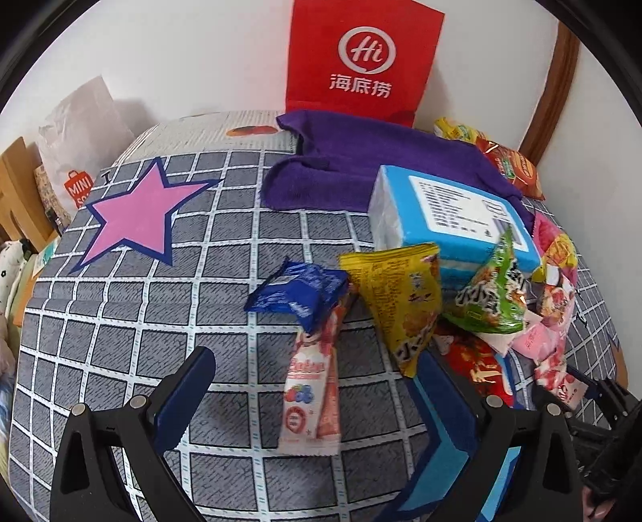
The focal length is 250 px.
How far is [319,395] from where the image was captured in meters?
0.108

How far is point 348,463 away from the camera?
0.106 meters

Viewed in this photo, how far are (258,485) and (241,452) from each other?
0.071ft

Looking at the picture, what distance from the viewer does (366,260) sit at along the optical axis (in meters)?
0.151

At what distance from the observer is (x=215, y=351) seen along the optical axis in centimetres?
14.1

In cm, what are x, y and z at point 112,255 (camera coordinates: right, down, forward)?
(-18.7, -2.1, 16.8)

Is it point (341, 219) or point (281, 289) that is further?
point (341, 219)

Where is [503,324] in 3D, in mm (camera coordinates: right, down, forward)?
(116, 28, 119)

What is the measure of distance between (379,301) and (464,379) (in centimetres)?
7.5

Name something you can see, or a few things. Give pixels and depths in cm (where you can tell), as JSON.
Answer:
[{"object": "pink star", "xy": [137, 213], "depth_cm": 20.2}, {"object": "blue box", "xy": [454, 217], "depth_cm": 15.7}, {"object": "yellow packet", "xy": [401, 305], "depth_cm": 13.4}, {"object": "purple cloth", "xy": [361, 169], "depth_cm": 27.6}, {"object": "red paper bag", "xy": [361, 60]}, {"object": "long pink-and-white berry packet", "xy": [311, 386], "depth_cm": 11.2}]

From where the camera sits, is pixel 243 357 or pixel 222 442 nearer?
pixel 222 442

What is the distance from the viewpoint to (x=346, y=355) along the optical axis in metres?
0.150

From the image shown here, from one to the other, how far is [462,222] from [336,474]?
18.4cm

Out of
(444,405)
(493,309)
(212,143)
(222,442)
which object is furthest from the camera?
(212,143)

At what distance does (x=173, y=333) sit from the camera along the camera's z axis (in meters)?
0.142

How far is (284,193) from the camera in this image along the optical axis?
0.211 meters

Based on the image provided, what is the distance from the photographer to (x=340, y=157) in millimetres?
287

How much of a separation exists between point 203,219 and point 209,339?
0.116 m
